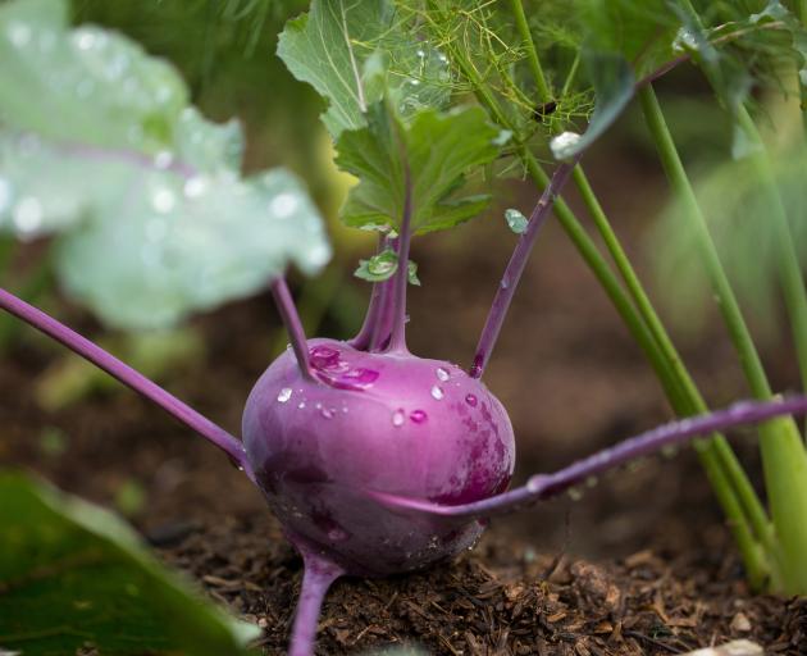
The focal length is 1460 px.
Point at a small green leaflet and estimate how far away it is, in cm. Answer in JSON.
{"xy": [425, 163], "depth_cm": 39.0}
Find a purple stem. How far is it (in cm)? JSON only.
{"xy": [518, 269], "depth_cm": 41.8}
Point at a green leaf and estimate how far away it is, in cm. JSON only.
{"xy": [190, 247], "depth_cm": 33.7}
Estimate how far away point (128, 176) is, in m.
0.35
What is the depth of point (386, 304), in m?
0.42
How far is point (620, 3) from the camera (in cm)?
38.6
